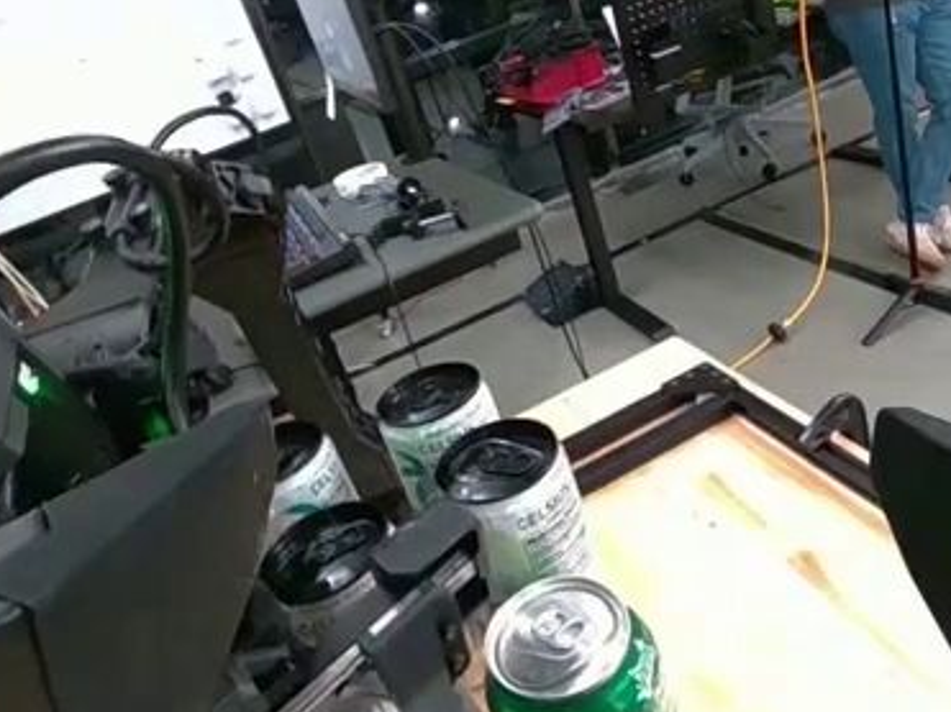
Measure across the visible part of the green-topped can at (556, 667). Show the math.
True span ≈ 6.1 cm
Endpoints: (488, 702), (644, 624)
Span in the image = √((644 − 488)² + (702 − 624)²) = 174 px
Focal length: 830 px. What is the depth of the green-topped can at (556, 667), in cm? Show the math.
Distance = focal length × true span / span in the image = 830 × 6.1 / 174 = 29.1 cm
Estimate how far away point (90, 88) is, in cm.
303.6
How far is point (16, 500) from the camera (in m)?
0.237
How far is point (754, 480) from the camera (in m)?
0.771
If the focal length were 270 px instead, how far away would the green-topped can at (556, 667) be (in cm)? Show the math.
Distance = focal length × true span / span in the image = 270 × 6.1 / 174 = 9.5 cm
